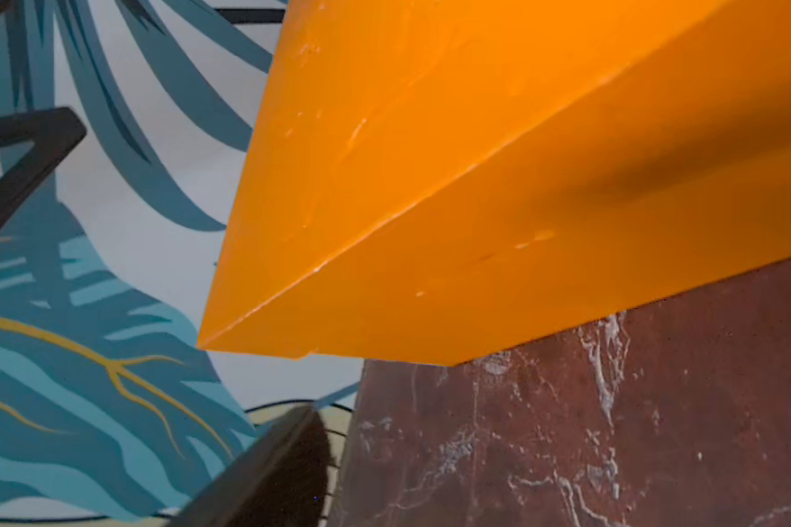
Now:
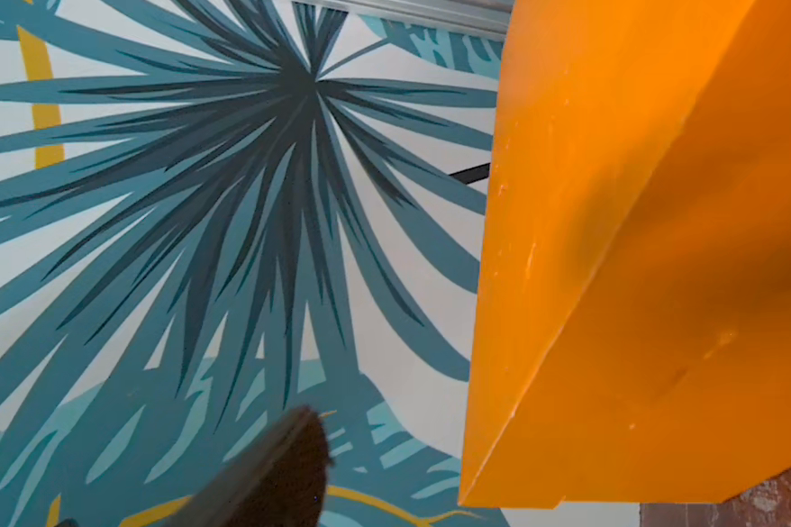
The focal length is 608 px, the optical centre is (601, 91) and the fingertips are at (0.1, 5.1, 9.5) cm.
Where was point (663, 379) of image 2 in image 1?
[469, 259]
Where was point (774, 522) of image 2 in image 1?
[500, 382]
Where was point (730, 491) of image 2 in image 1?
[466, 356]
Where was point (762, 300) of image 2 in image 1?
[588, 212]
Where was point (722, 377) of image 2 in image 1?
[516, 266]
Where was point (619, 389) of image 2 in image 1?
[425, 262]
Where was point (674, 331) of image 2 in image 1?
[502, 224]
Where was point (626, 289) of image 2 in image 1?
[485, 184]
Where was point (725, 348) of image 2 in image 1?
[538, 243]
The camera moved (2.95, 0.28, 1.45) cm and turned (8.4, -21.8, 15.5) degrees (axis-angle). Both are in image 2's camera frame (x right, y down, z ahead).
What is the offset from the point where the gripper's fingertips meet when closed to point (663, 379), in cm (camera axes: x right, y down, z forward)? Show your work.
In image 1: (469, 259)
Lens distortion: small
With the camera's turn undone = (469, 259) rotated by (-8.4, 21.8, -15.5) degrees = (766, 360)
Disparity in x = 766 - 663 = 103 px
Pixels from centre = 766 - 601 = 165 px
Depth = (focal length · move right - pixels from centre · move ahead) / disparity = (608 · 2.95 - 165 · 1.45) / 103 = (1793.6 - 239.25) / 103 = 1554.35 / 103 = 15.1 cm
Right of the camera ≈ 1.5 cm
Down from the camera ≈ 6.6 cm
From the fingertips = (right, down, depth) - fingertips = (1.5, 6.6, 15.1) - (0.1, 5.1, 9.5) = (1.4, 1.5, 5.6) cm
If I closed now, would that point be between the fingertips? no
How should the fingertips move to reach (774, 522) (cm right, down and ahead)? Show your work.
In image 1: (500, 382)
Lens distortion: small, but non-square pixels can throw off triangulation
Depth by eye ≈ 23.9 cm
Right of the camera ≈ 6.8 cm
Down from the camera ≈ 15.8 cm
From the fingertips = (right, down, depth) - fingertips = (6.8, 15.8, 23.9) - (0.1, 5.1, 9.5) = (6.7, 10.7, 14.4) cm
If I closed now, would that point be between the fingertips? no
